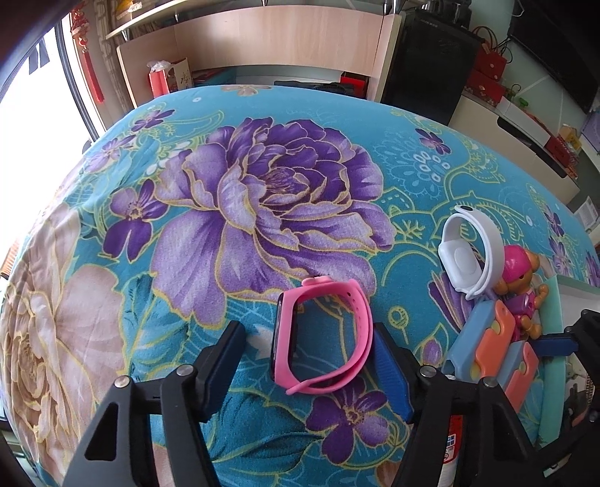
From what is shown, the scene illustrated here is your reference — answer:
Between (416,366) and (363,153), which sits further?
(363,153)

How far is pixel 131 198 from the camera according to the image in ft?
0.493

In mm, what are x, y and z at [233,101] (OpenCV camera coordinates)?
(-92, -212, 235)

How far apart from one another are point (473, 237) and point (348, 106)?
0.691 feet

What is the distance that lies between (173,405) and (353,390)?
8.8cm

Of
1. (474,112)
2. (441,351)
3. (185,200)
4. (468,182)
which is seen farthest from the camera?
(474,112)

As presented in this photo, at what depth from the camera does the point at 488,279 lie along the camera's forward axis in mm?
110

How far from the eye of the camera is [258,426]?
9.5 centimetres

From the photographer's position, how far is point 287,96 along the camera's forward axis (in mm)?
245

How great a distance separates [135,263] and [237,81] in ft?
5.603

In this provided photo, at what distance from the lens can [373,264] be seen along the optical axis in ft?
0.464

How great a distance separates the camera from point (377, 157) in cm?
19.1

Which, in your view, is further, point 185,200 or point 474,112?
point 474,112

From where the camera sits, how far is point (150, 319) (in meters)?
0.114

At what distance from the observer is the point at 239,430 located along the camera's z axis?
9.2 centimetres

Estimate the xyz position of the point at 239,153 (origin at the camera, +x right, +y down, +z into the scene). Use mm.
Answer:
(-58, -99, 183)

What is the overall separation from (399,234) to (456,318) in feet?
0.241

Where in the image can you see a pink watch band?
(364,318)
